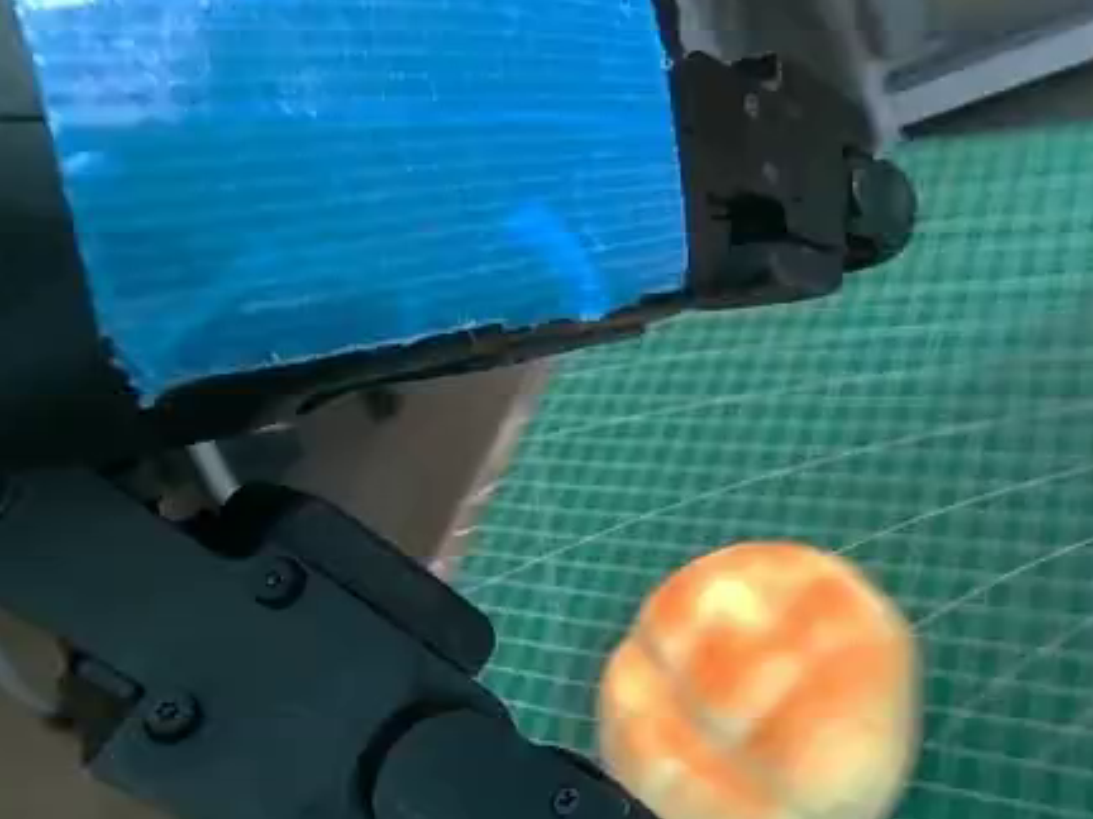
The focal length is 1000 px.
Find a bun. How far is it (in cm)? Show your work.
Pixel: (762, 698)
Endpoints: (598, 701), (919, 701)
Size in the image = 919 − 598 = 321 px
True size ≈ 7.6 cm
Depth = focal length × true size ÷ size in the image = 1000 × 7.6 ÷ 321 = 23.7 cm
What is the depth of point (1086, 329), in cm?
29.8
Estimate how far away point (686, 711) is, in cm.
22.3
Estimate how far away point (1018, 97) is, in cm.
140.9
